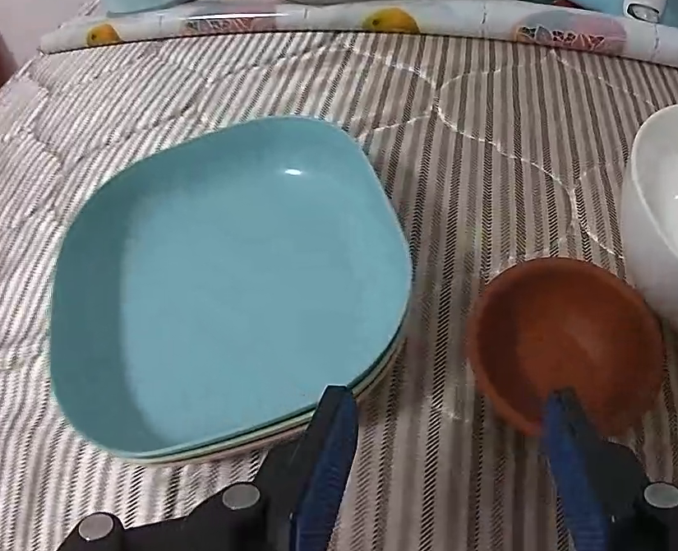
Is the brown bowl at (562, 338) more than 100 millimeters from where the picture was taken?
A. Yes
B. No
A.
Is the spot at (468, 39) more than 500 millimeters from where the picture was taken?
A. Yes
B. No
B.
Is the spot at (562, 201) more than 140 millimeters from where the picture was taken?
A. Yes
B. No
A.
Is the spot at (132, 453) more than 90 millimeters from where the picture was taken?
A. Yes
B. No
A.
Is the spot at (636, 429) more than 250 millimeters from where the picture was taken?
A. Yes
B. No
B.
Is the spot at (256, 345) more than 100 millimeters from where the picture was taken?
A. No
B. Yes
B.
